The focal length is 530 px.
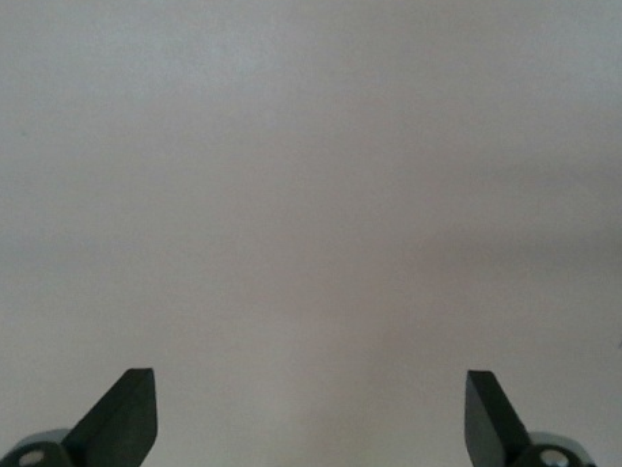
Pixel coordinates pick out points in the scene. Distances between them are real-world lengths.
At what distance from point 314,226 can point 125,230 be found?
0.228 m

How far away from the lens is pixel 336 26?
560 millimetres

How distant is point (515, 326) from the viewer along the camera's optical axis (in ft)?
2.043

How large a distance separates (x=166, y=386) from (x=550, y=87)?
586mm

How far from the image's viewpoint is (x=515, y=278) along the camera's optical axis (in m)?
0.608

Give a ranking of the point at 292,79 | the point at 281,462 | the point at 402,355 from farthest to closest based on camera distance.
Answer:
1. the point at 281,462
2. the point at 402,355
3. the point at 292,79

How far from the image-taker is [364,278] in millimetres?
628

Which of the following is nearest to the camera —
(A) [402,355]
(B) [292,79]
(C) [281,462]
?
(B) [292,79]

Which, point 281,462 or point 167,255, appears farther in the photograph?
point 281,462

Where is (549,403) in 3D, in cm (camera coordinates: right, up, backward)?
(29.5, -21.0, -64.2)

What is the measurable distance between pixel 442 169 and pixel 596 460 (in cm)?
42.3

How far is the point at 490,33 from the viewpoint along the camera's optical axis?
0.544 m

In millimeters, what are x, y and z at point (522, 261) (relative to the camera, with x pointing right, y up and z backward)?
(247, -32, -602)

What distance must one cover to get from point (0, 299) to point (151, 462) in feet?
0.938

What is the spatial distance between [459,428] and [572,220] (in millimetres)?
293

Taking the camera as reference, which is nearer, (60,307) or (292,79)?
(292,79)

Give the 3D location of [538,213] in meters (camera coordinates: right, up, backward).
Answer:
(0.261, 0.022, -0.586)

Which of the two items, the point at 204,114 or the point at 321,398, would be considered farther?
the point at 321,398

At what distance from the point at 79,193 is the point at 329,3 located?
1.205 ft

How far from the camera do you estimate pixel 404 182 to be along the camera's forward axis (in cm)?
59.4

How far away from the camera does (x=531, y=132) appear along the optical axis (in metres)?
0.565

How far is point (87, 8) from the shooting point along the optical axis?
1.923ft

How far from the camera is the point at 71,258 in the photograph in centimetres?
66.4
